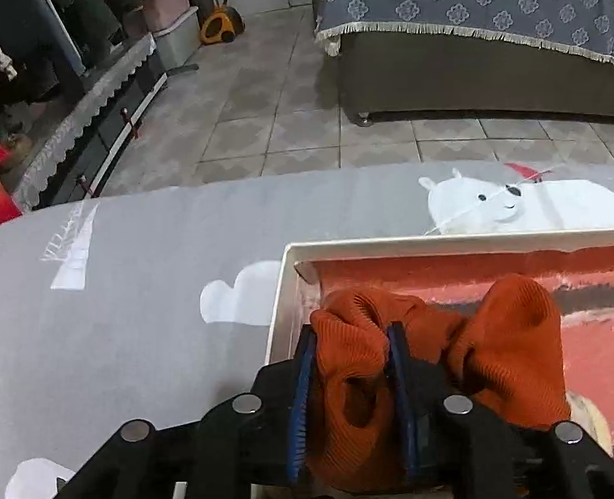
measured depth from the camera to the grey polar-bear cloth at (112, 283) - 8 inches
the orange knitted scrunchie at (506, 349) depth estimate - 4 inches
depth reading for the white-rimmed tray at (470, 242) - 6 inches
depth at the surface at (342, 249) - 6 inches
